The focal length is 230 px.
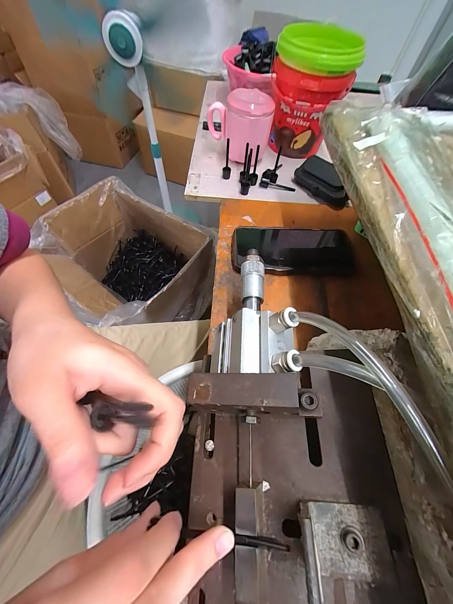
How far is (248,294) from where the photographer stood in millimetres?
217

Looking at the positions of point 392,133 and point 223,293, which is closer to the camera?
point 392,133

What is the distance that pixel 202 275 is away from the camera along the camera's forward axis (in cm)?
71.8

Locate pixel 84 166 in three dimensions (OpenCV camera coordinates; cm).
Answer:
(-97.7, -92.9, 160.7)

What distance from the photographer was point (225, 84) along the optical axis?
1.820 feet

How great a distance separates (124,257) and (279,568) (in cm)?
102.4

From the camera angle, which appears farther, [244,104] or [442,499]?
[244,104]

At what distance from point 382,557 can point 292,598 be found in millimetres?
61

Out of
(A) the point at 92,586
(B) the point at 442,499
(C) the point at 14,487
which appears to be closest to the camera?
(A) the point at 92,586

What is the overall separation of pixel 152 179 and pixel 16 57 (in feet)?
3.471

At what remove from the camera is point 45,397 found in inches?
4.60

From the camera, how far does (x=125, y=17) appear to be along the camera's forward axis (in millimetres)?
626

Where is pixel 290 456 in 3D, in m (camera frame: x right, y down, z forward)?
(0.050, 0.119, 0.180)

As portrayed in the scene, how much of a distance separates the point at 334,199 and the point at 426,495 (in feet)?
1.230

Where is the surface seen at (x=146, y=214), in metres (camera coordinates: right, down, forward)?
(-0.288, -0.315, 0.844)

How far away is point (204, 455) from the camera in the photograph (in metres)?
0.196

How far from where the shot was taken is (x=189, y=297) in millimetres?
790

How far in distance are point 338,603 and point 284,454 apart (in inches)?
3.05

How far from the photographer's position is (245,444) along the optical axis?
19.1 cm

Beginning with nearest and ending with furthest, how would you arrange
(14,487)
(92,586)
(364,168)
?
(92,586)
(364,168)
(14,487)

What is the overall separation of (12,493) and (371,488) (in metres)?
0.355

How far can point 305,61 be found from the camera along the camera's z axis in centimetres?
34.3

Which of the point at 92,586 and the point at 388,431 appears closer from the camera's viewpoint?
the point at 92,586
